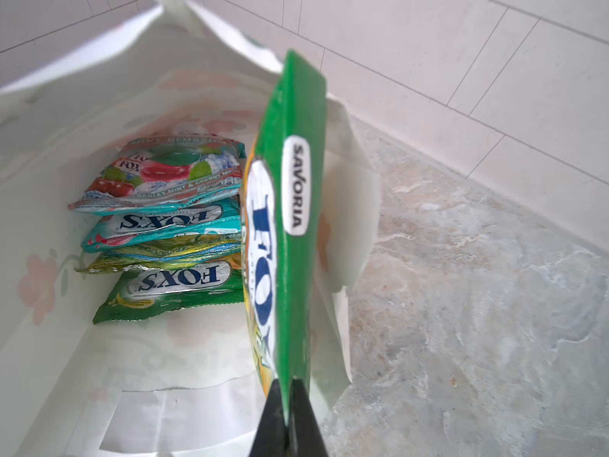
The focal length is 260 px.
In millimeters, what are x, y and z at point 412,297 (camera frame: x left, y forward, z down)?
(-140, 344, 87)

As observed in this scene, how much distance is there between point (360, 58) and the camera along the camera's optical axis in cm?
47.7

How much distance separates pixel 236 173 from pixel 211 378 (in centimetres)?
16.3

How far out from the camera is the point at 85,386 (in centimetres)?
15.9

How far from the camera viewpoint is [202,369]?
19.6 cm

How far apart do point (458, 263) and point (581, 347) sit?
16.6 cm

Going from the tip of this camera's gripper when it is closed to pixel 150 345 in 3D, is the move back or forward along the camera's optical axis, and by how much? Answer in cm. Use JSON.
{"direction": "forward", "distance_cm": 11.0}

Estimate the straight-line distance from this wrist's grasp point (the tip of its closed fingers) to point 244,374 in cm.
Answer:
11.6

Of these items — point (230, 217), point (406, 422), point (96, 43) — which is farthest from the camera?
point (406, 422)

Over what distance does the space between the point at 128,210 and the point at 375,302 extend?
28.8cm

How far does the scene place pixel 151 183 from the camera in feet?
0.73

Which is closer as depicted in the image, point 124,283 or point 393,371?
point 124,283

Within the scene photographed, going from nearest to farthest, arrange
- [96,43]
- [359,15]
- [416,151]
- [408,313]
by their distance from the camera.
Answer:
[96,43], [408,313], [359,15], [416,151]

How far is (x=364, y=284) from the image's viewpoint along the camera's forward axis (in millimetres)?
343

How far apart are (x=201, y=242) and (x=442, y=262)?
0.33 meters

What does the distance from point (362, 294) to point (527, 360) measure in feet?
0.69

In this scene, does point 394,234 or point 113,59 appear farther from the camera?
point 394,234

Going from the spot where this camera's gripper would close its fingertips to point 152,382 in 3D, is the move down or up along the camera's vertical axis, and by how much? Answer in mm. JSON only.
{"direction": "down", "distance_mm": 52}

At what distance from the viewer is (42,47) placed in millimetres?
458

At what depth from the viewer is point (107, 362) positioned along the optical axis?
177 mm

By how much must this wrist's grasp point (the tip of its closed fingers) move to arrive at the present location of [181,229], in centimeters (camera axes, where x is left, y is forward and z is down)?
(9.9, 12.4, -5.5)

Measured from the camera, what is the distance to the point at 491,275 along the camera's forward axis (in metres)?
0.38

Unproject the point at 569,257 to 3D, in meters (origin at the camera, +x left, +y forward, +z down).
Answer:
(-0.397, 0.417, 0.043)

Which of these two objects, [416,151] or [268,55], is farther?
[416,151]

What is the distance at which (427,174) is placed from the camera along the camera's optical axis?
1.529ft

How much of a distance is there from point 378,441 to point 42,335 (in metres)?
0.30

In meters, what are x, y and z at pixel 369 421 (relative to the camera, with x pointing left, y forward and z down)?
(-0.068, 0.263, 0.191)
